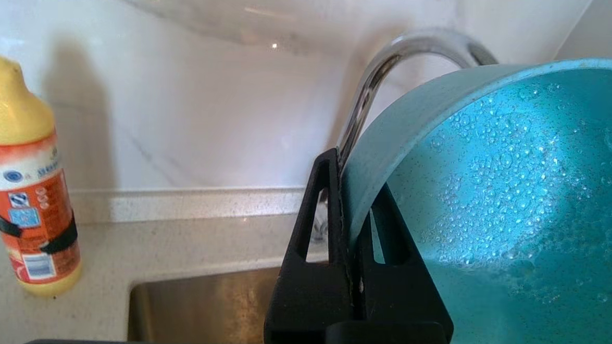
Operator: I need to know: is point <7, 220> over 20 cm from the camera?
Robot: yep
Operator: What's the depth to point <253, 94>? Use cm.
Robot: ~43.8 cm
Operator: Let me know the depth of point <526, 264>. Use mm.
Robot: ~173 mm
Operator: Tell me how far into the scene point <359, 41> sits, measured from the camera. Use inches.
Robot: ~17.5 in
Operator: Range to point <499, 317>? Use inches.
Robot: ~6.6 in
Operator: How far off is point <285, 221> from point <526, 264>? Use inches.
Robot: ~16.2 in
